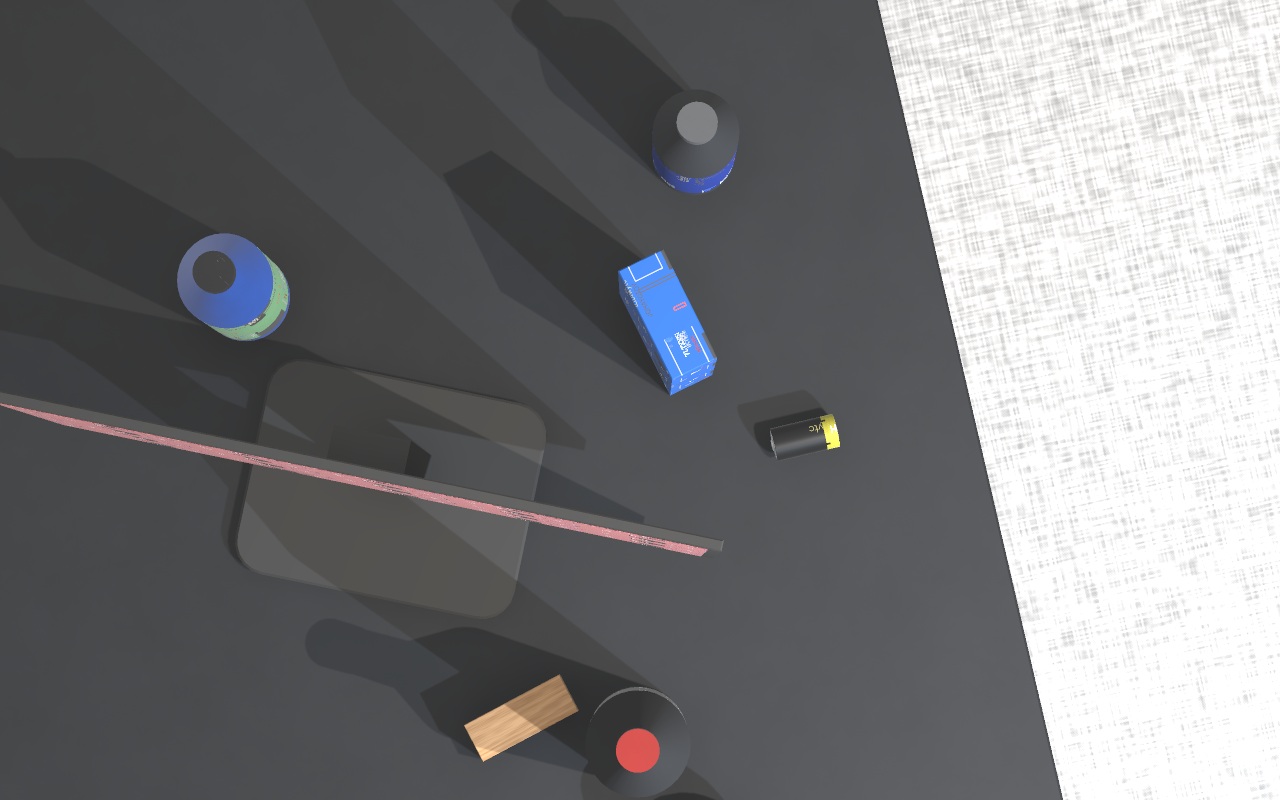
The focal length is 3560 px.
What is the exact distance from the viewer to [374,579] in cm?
274.4

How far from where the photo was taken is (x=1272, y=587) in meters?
3.389

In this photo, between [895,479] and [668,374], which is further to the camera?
[895,479]

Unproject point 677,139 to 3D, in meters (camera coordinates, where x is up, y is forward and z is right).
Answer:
(0.192, 2.616, 0.028)

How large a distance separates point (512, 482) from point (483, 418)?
5.4 centimetres

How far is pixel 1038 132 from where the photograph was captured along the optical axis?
3.415 meters

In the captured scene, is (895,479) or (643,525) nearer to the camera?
(643,525)

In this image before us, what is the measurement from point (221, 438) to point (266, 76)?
499mm

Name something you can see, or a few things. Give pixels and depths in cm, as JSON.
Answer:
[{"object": "bottle", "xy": [694, 141], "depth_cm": 258.9}, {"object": "box", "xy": [666, 322], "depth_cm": 257.5}]

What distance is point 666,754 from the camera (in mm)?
2521

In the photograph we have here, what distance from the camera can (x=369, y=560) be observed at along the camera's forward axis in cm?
274.4

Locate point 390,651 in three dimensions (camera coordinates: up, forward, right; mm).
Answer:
(-194, 2750, -193)

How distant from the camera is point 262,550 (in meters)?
2.745

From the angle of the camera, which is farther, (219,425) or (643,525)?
(219,425)

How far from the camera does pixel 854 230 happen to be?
2.769 meters

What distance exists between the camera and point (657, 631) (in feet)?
9.026

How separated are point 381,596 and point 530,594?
0.377 feet

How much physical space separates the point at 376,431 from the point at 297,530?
9.8cm
